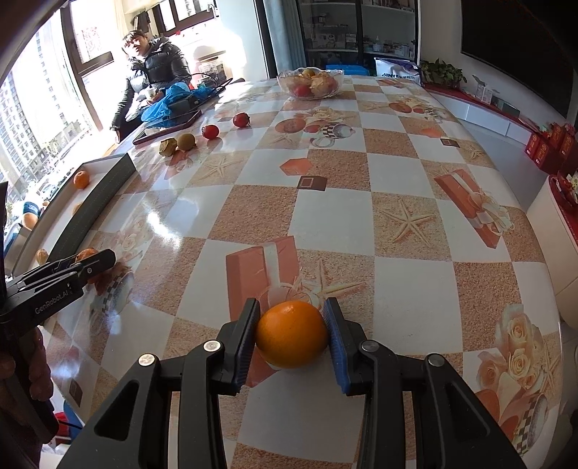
Input: Check which of the point at (x=304, y=367) and the point at (x=102, y=220) is farther from the camera. Reply in plain English.
Output: The farther one is the point at (x=102, y=220).
Input: Is the orange at (x=292, y=334) nearer the camera than the point at (x=145, y=266), or is it the reverse? Reply in plain English.
Output: Closer: the orange at (x=292, y=334)
Input: What's nearer the camera in this picture, the point at (x=338, y=311) or the point at (x=216, y=106)? Reply in plain English.
Output: The point at (x=338, y=311), I think.
